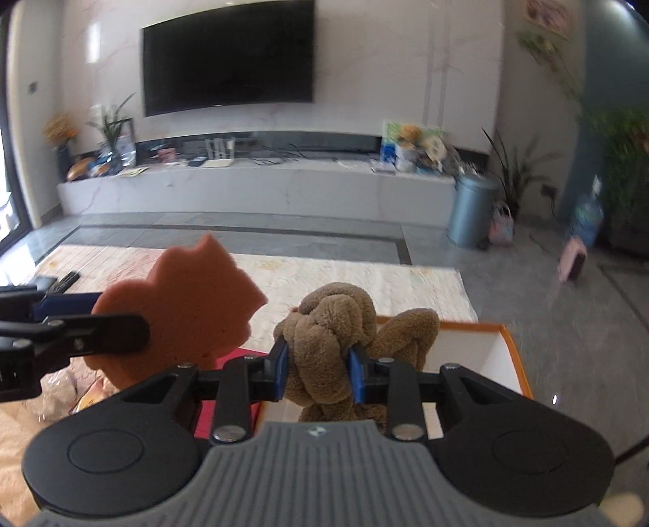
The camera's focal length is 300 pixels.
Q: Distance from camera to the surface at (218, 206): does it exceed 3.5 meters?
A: no
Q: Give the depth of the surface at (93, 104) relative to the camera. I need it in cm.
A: about 165.8 centimeters
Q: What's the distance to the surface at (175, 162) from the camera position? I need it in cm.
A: about 187.2 centimeters
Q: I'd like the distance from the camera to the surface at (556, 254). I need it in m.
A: about 1.586 meters
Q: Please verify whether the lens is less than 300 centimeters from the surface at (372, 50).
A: yes
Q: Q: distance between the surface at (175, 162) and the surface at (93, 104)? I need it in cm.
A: about 104.9 centimeters
